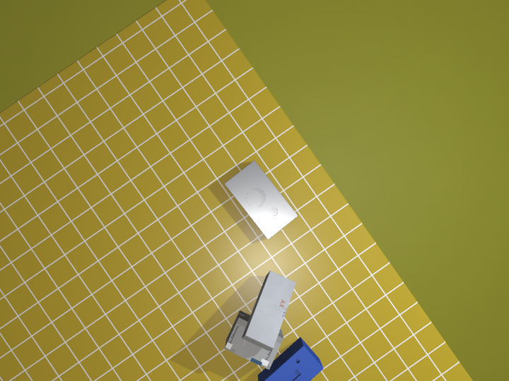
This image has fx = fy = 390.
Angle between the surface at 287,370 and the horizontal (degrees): 1
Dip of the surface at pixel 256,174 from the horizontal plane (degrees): 0
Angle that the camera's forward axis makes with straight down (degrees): 2
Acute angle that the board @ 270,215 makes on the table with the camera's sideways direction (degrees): 52
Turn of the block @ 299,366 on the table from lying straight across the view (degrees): 41
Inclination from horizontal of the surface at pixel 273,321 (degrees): 30
